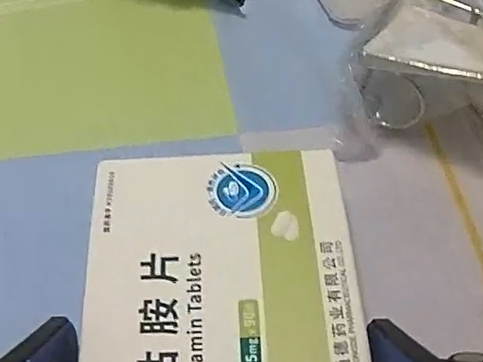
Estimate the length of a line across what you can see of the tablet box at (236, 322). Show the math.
True size ≈ 6.7 cm
Edges: (81, 329), (361, 318)
Apparent size = √((361 - 81)² + (329 - 318)²) = 280 px
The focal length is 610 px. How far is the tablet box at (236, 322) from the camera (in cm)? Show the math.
Distance from the camera = focal length · true size / apparent size = 610 · 6.7 / 280 = 14.6 cm
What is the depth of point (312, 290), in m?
0.145
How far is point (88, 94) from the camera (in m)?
0.234
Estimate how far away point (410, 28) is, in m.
0.202
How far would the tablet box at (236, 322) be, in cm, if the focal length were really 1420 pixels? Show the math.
Distance from the camera = focal length · true size / apparent size = 1420 · 6.7 / 280 = 34.0 cm
